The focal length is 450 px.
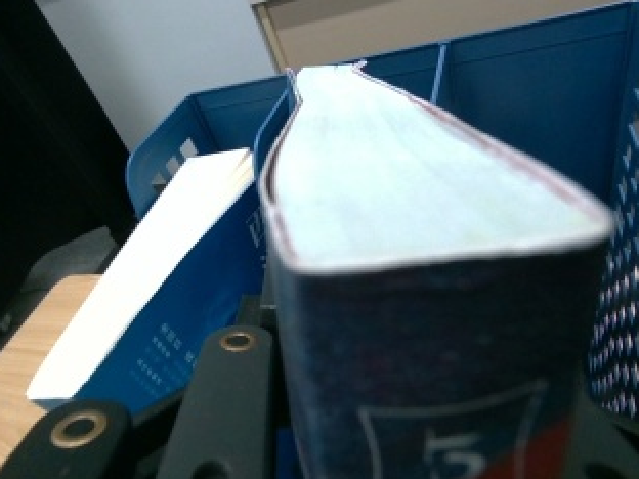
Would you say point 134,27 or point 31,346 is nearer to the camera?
point 31,346

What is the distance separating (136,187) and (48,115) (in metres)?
1.450

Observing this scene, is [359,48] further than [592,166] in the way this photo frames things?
Yes

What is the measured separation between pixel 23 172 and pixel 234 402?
5.959ft

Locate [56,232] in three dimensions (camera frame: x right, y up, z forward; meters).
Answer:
(-1.019, 0.028, 1.684)

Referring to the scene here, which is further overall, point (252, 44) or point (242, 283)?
point (252, 44)

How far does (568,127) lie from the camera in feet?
0.798

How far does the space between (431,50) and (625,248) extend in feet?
0.467

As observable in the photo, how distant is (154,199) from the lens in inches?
10.33

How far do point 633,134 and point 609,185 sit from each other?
5.5 centimetres

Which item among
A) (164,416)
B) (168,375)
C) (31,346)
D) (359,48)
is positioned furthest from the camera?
(359,48)

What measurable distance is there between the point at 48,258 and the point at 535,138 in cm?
198.5

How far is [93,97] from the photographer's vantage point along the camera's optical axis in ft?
4.707

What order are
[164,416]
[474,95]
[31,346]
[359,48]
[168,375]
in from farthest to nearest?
[359,48] → [31,346] → [474,95] → [168,375] → [164,416]

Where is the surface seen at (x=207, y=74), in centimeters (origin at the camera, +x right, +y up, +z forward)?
(-38.7, 57.0, 152.6)

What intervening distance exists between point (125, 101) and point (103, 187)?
33.9 cm

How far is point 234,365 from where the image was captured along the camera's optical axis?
0.075 meters

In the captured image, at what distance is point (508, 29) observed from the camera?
220 millimetres

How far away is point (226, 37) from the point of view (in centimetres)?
143.8

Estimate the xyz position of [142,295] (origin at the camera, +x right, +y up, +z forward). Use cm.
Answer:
(-8.0, -2.5, 19.7)

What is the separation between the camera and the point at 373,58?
9.74 inches

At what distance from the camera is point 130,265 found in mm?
219

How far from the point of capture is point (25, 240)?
158.5 cm
